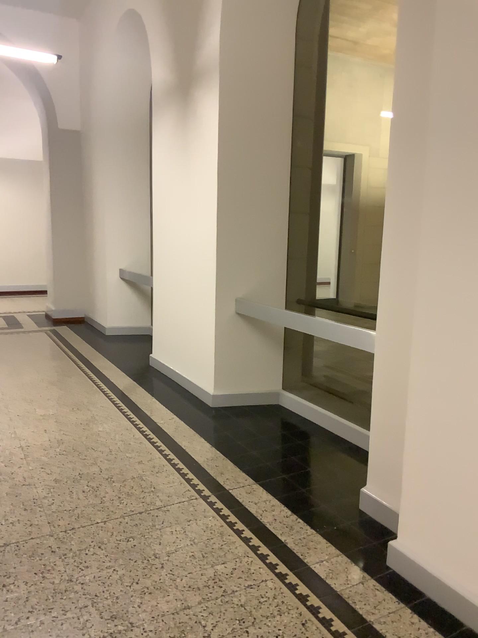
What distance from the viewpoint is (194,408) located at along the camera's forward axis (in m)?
4.53

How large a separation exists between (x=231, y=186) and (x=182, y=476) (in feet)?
7.73

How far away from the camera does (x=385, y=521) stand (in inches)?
104

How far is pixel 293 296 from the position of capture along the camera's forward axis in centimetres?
475

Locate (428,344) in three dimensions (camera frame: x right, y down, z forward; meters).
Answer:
(0.79, 0.13, 2.19)

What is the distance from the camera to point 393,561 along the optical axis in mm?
2395

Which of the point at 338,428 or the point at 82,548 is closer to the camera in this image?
the point at 82,548

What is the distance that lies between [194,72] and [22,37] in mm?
1382

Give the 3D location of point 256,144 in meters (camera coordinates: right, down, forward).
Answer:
(0.15, -1.38, 4.37)

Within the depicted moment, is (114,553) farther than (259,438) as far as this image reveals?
No

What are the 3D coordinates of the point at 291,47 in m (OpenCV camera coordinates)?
(0.43, -2.15, 4.30)

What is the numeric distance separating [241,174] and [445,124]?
249 cm

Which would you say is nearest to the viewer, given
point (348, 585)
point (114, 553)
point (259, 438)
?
point (348, 585)

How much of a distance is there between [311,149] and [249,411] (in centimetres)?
235

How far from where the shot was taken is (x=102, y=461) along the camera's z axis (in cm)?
347

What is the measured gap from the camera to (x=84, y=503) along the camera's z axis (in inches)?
115

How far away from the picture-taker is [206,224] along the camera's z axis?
4.53 metres

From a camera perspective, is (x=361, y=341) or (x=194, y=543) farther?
(x=361, y=341)

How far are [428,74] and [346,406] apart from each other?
9.08ft

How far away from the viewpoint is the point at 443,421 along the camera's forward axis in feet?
7.05

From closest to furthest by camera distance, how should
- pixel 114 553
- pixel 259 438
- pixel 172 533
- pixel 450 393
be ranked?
pixel 450 393 → pixel 114 553 → pixel 172 533 → pixel 259 438

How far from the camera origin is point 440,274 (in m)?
2.11

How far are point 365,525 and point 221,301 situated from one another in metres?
2.28
